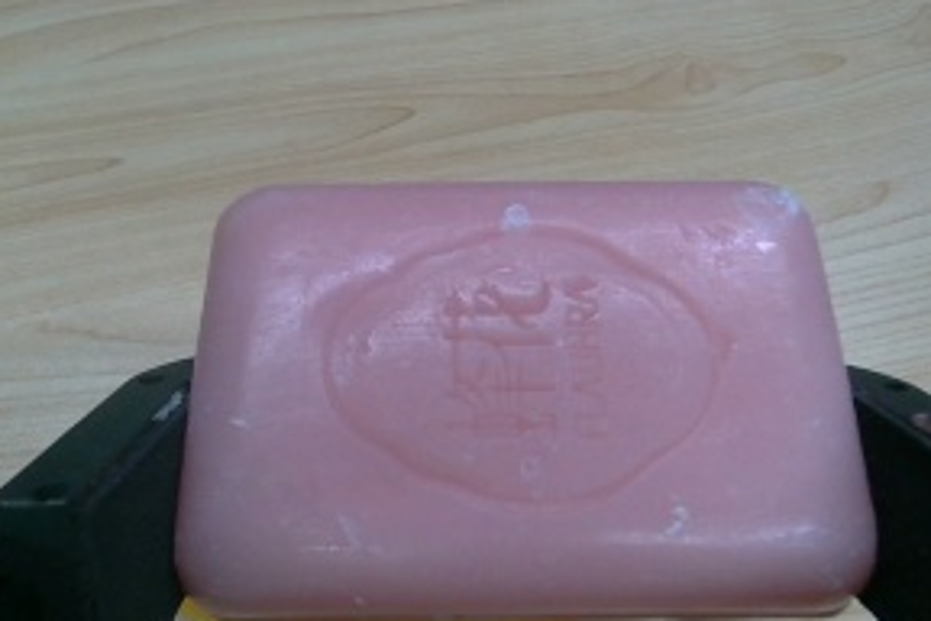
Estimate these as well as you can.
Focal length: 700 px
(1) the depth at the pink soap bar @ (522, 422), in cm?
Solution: 7.6 cm
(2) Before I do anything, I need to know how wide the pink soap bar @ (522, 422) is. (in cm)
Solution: 4.9 cm
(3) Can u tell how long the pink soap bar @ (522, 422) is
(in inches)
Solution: 2.9 in
